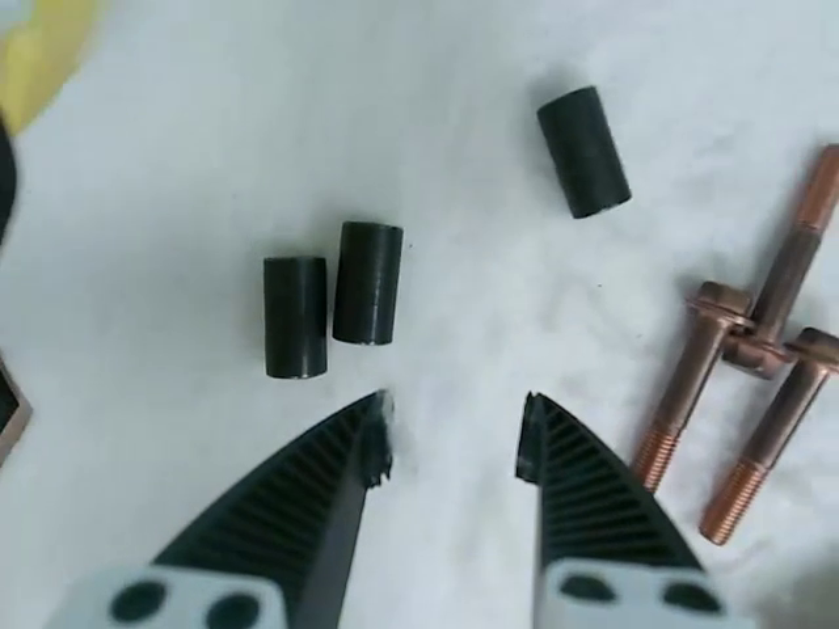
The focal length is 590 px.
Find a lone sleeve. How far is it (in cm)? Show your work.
Pixel: (584, 151)
Edges: (564, 95), (602, 211)
Size in pixels = sqrt((602 - 564)^2 + (211 - 95)^2) = 122 px
True size: about 3.4 cm
Distance from the camera = focal length * true size / size in pixels = 590 * 3.4 / 122 = 16.4 cm
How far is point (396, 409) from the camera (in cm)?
18.5
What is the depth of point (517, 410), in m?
0.188
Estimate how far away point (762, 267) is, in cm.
18.9
